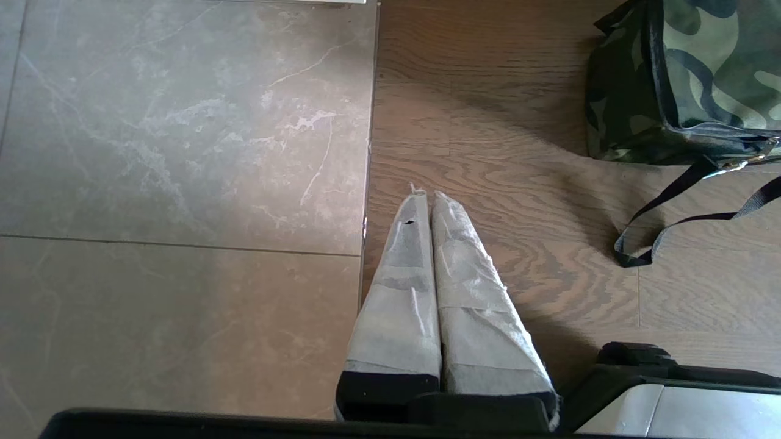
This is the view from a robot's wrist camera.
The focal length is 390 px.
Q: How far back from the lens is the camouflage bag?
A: About 47.9 centimeters.
